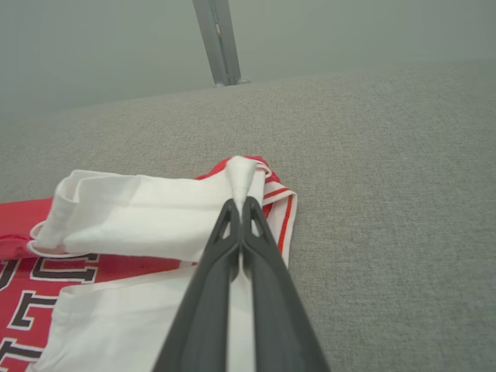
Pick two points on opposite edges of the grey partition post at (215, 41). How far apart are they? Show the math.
Real span ≈ 7.2 cm
Edge pixels: (205, 45), (233, 37)
Apparent span = √((233 − 205)² + (45 − 37)²) = 29 px
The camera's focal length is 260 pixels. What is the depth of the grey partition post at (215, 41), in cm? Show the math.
Depth = focal length × real span / apparent span = 260 × 7.2 / 29 = 64.6 cm
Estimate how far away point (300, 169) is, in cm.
22.0
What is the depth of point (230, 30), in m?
0.60
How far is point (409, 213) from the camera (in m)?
0.18
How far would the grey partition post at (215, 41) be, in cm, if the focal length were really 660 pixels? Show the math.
Depth = focal length × real span / apparent span = 660 × 7.2 / 29 = 163.9 cm
